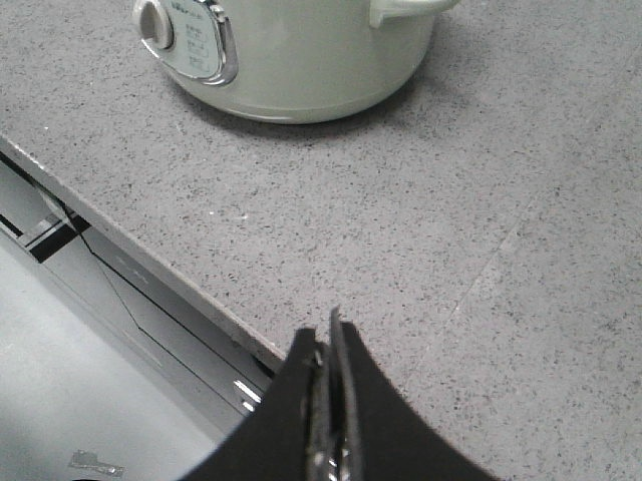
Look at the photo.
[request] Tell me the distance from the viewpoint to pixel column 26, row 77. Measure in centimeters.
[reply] 43.1 cm.
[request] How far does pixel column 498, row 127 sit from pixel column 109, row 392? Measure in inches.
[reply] 41.2 in.
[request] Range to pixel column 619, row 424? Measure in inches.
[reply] 11.2 in.
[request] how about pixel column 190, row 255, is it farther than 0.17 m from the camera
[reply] Yes.
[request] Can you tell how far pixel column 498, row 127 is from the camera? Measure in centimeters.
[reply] 42.2 cm.
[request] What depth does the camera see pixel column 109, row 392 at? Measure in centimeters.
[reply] 112.8 cm.
